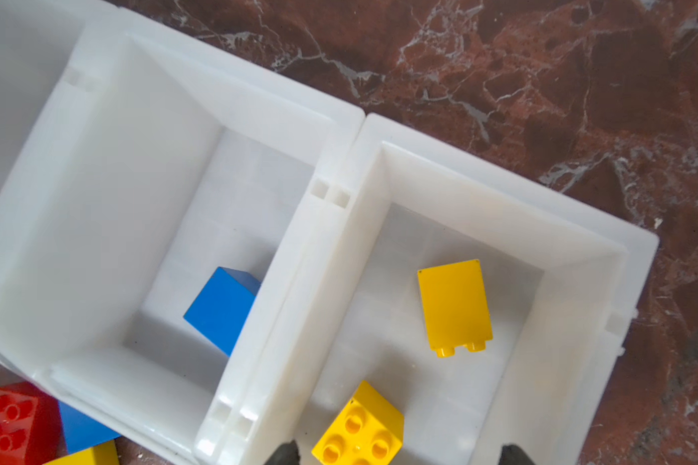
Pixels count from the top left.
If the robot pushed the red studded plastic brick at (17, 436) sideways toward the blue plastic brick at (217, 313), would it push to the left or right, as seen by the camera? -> right
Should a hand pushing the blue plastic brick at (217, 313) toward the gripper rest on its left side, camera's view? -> yes
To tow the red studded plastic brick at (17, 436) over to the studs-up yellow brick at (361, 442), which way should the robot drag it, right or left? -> right
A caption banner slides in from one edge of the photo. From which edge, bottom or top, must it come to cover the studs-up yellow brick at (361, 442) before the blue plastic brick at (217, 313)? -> bottom
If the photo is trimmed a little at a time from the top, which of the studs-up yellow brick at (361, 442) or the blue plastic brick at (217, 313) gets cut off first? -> the blue plastic brick
